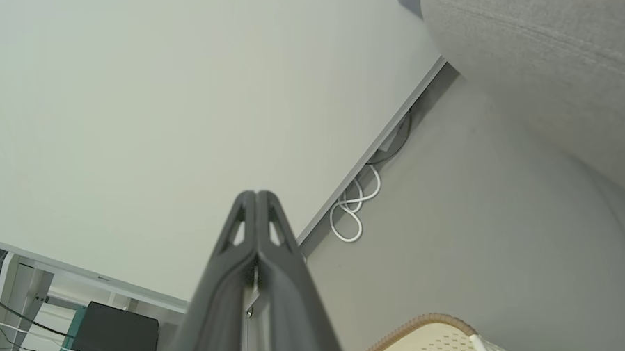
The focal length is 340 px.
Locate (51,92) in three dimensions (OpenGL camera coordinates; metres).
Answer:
(-0.515, 0.168, -0.603)

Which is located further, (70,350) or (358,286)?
(70,350)

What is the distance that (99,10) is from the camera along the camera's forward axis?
559 mm

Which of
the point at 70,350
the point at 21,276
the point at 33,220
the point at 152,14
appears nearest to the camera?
the point at 152,14

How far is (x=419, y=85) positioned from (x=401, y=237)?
0.332 meters

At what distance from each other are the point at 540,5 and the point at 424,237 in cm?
51.8

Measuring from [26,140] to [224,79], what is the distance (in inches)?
17.55

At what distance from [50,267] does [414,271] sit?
0.913 metres

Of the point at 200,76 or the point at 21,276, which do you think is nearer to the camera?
the point at 200,76

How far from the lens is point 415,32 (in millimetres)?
723

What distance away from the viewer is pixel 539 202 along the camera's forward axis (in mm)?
557

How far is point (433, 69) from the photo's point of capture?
774 millimetres

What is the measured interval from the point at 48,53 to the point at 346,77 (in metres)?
0.586

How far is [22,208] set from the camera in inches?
27.98

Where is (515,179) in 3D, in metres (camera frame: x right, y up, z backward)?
(0.326, -0.007, -0.601)

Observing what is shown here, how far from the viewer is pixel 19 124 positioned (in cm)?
61.7

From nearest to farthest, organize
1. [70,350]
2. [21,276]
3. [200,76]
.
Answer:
[200,76], [21,276], [70,350]

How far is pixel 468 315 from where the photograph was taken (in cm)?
56.7

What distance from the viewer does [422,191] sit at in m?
0.757

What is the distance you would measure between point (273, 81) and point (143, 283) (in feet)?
2.232

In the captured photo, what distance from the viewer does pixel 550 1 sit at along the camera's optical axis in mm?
241

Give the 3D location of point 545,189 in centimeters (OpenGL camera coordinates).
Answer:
(34.5, -2.1, -55.7)

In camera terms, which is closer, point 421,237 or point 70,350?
point 421,237
